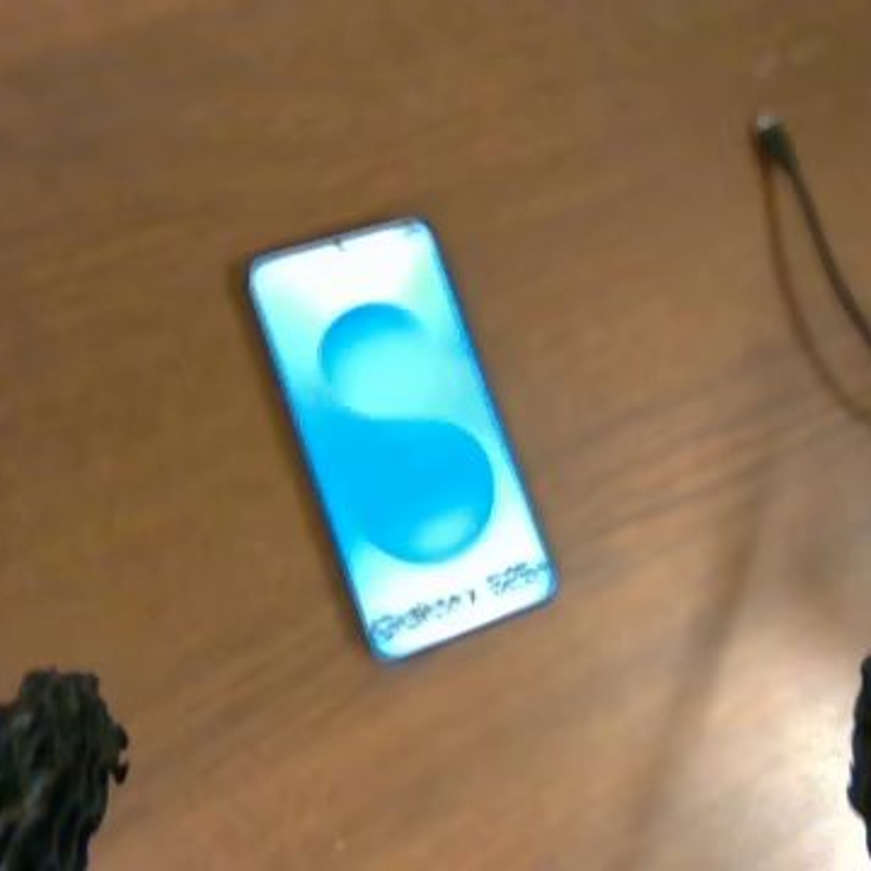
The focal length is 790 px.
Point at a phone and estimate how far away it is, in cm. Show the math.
Position in the image: (424, 497)
Opposite edges: (331, 239), (469, 629)
Apparent size = √((469 - 331)² + (629 - 239)²) = 414 px
Real size ≈ 15.9 cm
Depth = focal length × real size / apparent size = 790 × 15.9 / 414 = 30.3 cm
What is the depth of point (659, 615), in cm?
32.0
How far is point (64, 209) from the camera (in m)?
0.29
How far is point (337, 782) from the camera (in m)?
0.28
